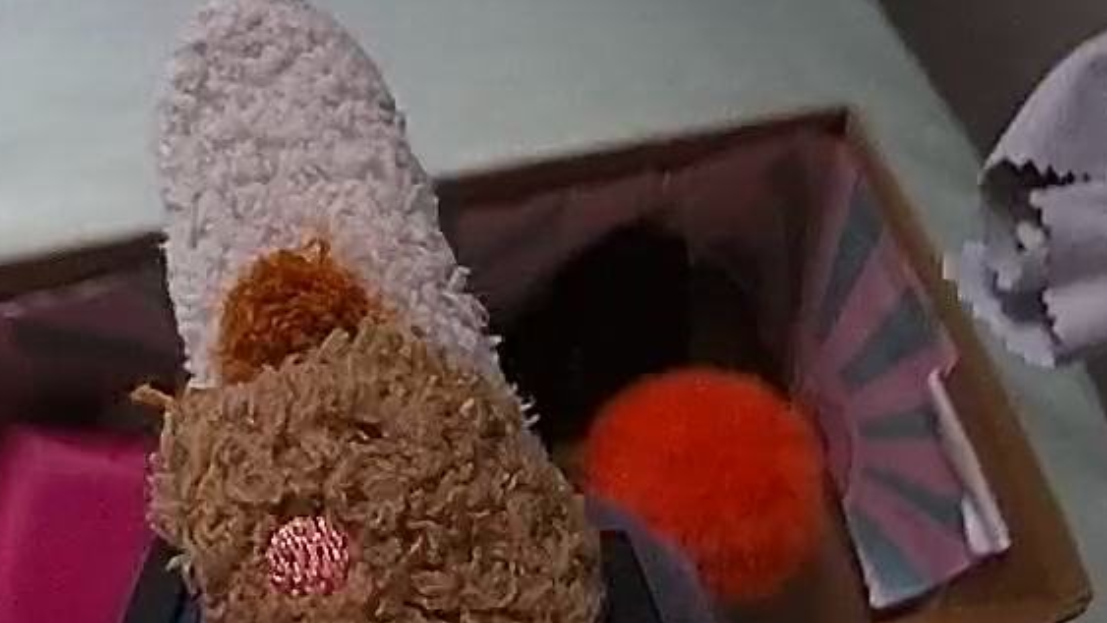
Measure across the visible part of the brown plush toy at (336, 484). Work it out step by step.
Physical size ~ 3.6 cm
Edges: (156, 526), (535, 438)
Size in the image = sqrt((535 - 156)**2 + (526 - 438)**2) = 389 px
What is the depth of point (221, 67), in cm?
16.5
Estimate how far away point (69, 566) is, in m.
0.275
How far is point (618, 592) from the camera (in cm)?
10.8
